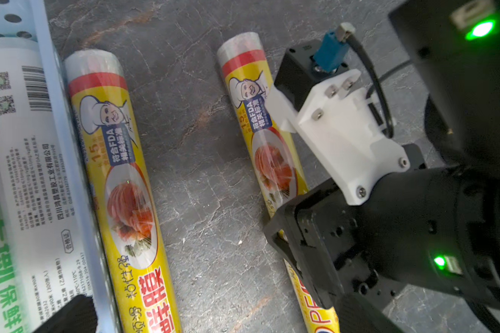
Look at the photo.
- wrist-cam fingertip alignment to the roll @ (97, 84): 0.08 meters left; 0.06 meters up
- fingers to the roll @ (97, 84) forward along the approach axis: 0.12 meters
